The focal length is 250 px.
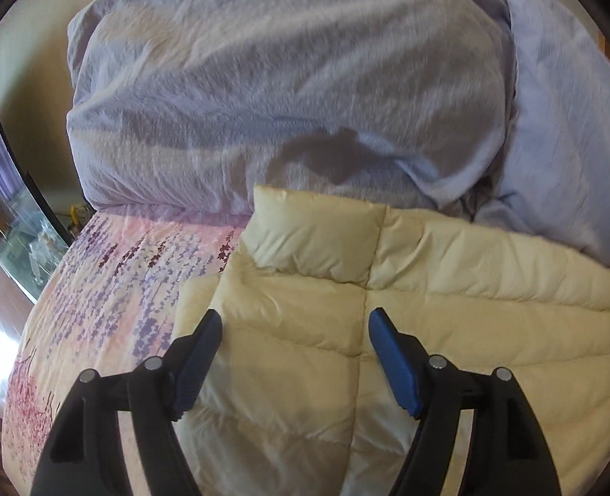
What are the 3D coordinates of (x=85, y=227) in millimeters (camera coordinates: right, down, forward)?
(-341, -33, 276)

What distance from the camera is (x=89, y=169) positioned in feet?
0.737

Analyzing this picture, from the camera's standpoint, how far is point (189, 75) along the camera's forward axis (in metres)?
0.149

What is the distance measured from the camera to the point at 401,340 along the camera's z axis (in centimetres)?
8.8

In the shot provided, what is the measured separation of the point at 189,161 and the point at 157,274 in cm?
11.7

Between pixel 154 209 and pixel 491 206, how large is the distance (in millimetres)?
412

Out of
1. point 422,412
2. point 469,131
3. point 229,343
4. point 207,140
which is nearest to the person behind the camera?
point 422,412

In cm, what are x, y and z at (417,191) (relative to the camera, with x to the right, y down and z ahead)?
(11.0, -5.5, 22.1)

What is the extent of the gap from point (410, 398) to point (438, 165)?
0.656 ft

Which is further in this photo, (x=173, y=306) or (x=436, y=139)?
(x=173, y=306)

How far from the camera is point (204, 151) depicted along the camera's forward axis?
20.7 cm

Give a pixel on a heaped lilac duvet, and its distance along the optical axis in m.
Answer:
(277,87), 0.157 m

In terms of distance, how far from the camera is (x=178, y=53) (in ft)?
0.458

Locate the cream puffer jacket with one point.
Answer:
(321, 311)

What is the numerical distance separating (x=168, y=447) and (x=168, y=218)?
0.284 metres

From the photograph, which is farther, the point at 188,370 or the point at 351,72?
the point at 351,72

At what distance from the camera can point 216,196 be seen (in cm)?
22.8

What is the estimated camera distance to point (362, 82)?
0.147 m

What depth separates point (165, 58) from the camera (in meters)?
0.141
